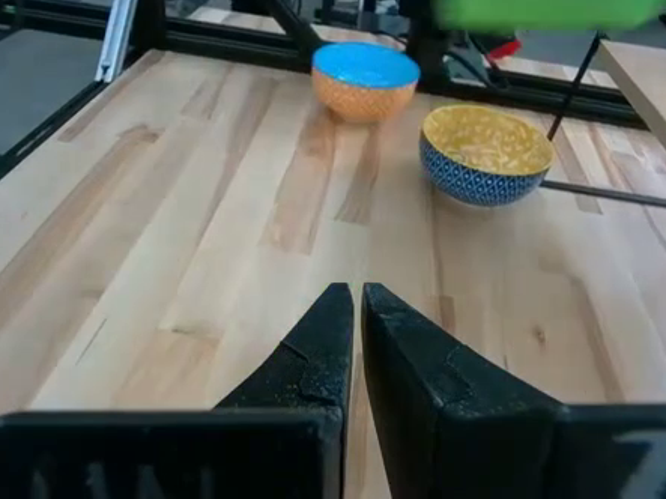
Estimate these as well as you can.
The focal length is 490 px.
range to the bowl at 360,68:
58 centimeters.
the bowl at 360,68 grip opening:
12 centimeters.
